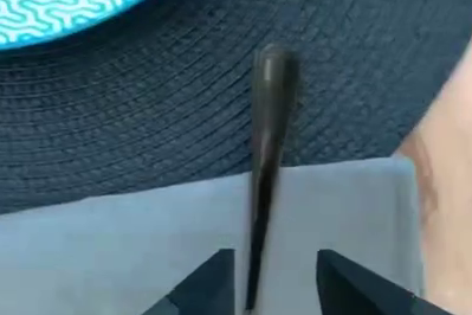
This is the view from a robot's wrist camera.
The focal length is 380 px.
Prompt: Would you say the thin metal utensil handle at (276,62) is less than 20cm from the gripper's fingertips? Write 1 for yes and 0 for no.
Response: 1

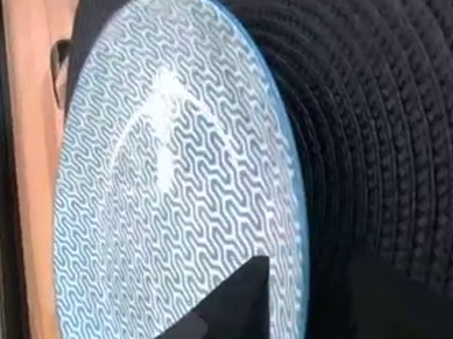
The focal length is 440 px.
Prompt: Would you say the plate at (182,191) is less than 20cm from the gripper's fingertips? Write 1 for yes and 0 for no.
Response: 1

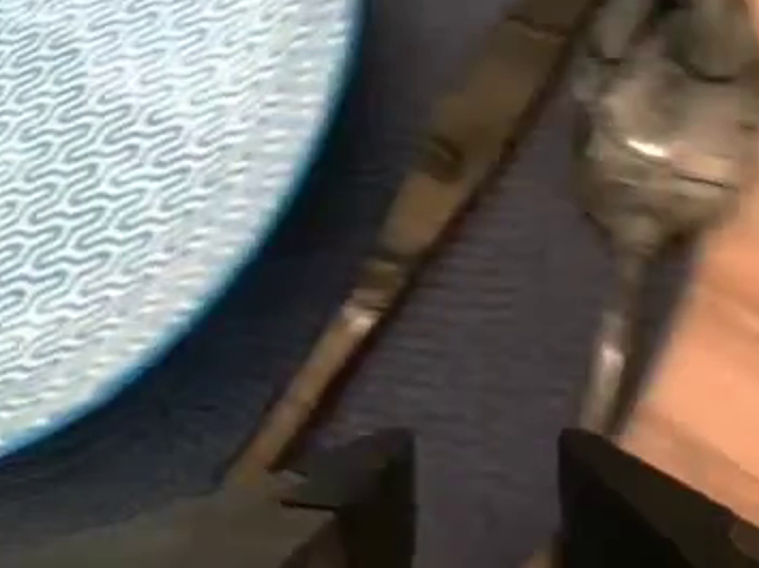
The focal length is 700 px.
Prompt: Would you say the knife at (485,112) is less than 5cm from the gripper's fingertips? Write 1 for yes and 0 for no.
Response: 0

